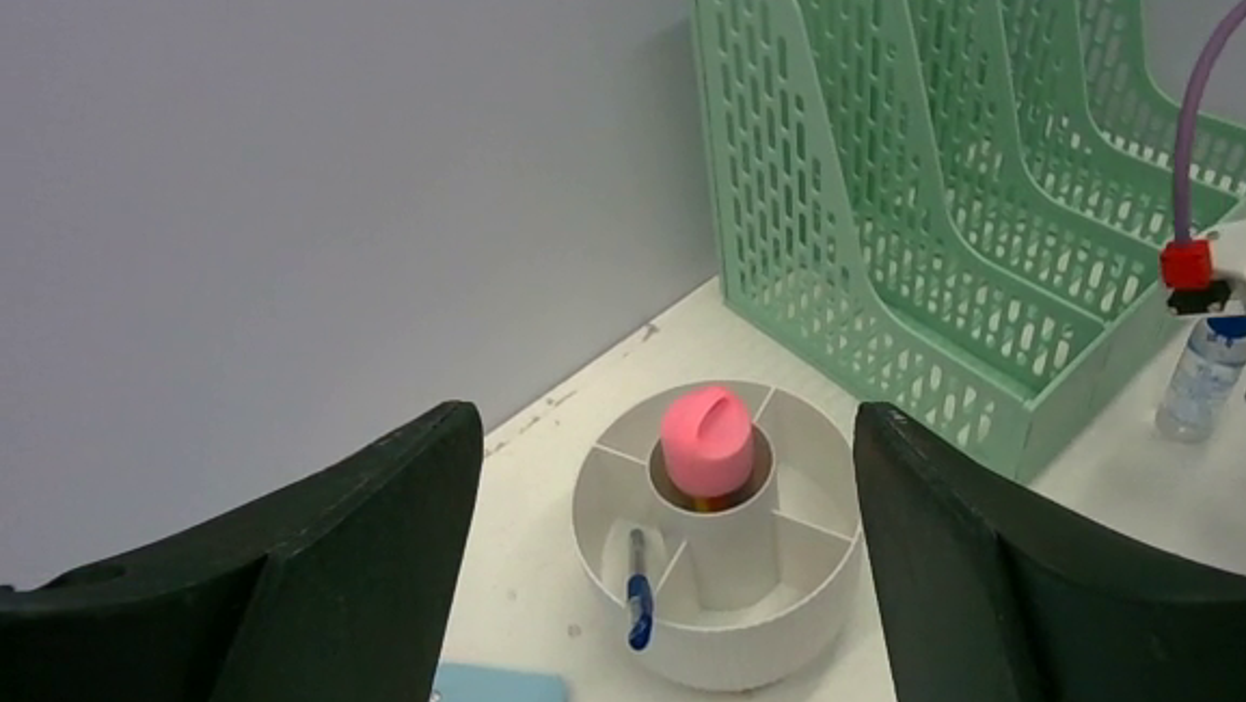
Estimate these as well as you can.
Since the blue pen @ (640,592) won't move, the organizer @ (942,221) must go to the left in the image to meet it.
the organizer @ (942,221) is the destination; in depth from the camera, the blue pen @ (640,592) goes farther
Sliding the organizer @ (942,221) over to the pink cap @ (707,424) would move it in the image in this vertical direction: down.
To reach the pink cap @ (707,424), the organizer @ (942,221) would have to move horizontally in the image, toward the left.
Sliding the organizer @ (942,221) over to the blue pen @ (640,592) would move it in the image in this vertical direction: down.
